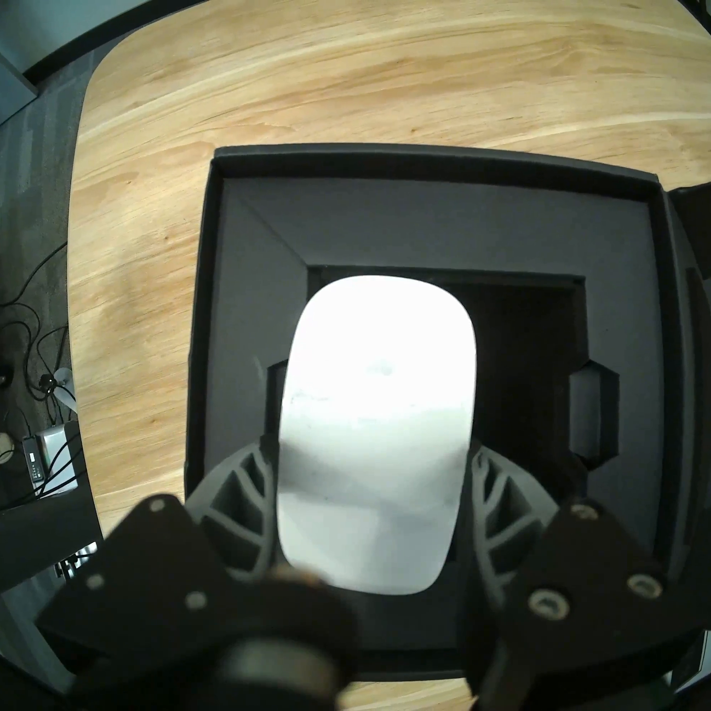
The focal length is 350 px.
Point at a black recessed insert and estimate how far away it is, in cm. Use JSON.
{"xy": [263, 233], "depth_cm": 14.7}
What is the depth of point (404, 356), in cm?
10.1
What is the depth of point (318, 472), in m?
0.10
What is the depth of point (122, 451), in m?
0.28
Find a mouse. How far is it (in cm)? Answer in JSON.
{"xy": [375, 421], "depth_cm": 9.9}
